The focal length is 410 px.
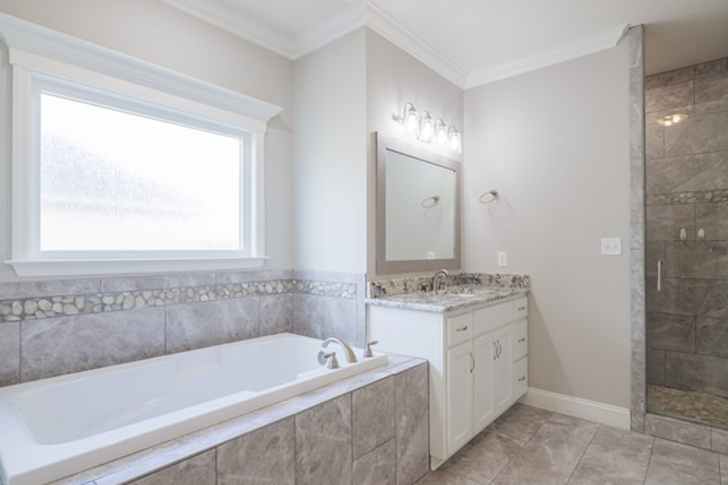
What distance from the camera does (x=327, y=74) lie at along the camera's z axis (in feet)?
8.72

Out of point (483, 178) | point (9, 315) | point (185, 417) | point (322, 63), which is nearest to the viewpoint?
point (185, 417)

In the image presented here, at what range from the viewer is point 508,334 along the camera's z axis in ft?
8.84

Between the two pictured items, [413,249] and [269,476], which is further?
[413,249]

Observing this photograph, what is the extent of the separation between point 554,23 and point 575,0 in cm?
23

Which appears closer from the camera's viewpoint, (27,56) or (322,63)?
(27,56)

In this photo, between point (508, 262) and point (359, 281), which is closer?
point (359, 281)

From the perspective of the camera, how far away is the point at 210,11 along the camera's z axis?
2.38 meters

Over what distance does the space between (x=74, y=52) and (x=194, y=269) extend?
3.87 ft

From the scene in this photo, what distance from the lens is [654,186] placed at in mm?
3211

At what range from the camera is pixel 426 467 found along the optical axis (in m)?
2.06

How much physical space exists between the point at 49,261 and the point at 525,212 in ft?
9.45

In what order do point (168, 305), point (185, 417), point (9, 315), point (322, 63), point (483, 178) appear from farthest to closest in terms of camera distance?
point (483, 178) → point (322, 63) → point (168, 305) → point (9, 315) → point (185, 417)

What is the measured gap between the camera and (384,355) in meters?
2.09

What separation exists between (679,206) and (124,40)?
386 cm

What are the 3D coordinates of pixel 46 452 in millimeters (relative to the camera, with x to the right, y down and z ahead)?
(-851, 566, 1104)

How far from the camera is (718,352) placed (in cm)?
296

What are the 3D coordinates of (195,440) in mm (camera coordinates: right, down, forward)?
(-515, 610, 1253)

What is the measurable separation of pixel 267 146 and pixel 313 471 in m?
1.99

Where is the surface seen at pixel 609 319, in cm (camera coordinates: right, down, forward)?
(162, 51, 265)

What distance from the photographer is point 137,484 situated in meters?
1.07

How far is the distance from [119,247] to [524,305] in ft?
8.50

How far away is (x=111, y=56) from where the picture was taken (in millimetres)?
2012
